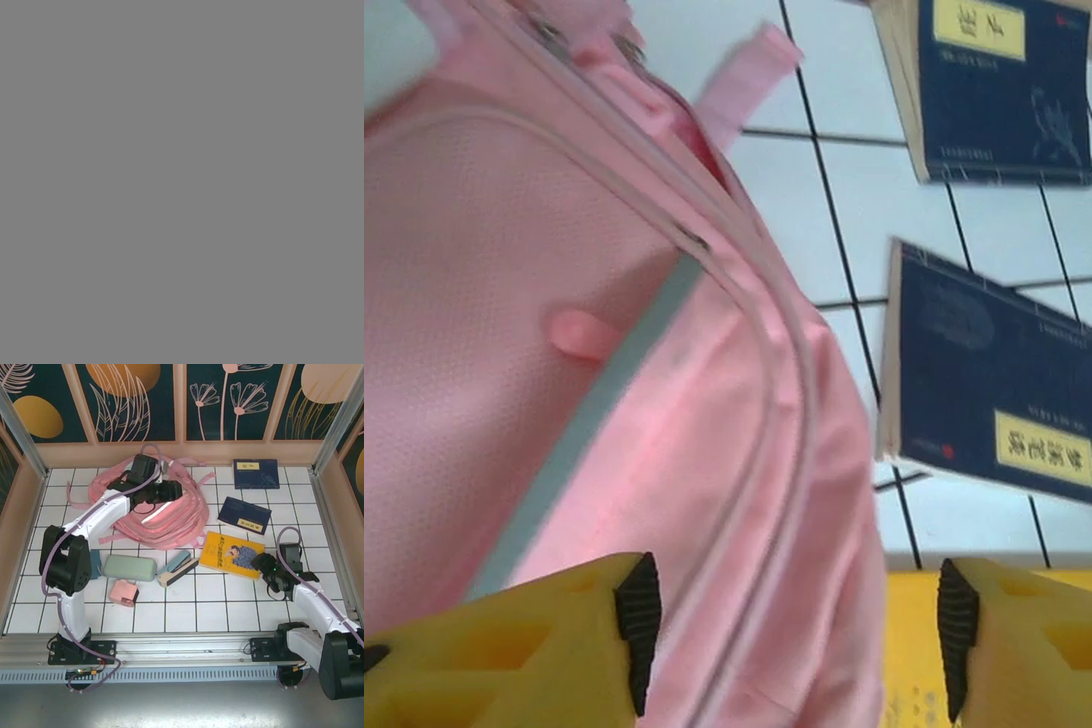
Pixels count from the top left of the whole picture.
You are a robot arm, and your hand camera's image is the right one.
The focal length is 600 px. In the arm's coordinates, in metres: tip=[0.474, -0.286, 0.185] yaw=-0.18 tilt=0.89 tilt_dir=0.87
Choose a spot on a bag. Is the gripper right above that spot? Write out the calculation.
Bag: pixel (488, 334)
Spot straight below the gripper: (566, 557)
Error right in the image ≈ -0.042 m
Error up in the image ≈ 0.063 m
Image right, in the arm's axes = (cos(yaw), sin(yaw)) = (cos(-0.18), sin(-0.18)) = (0.984, -0.179)
Image up, in the arm's axes = (-sin(yaw), cos(yaw)) = (0.179, 0.984)
Move = error right · image right + error up · image up = -0.042 · (0.984, -0.179) + 0.063 · (0.179, 0.984) = (-0.030, 0.070) m
Goal = tip + move = (0.474, -0.286) + (-0.030, 0.070) = (0.444, -0.216) m
Length of the move = √((-0.030)² + 0.070²) = 0.076 m
Lined up (within 0.02 m)? 0.076 ≥ 0.02, so no
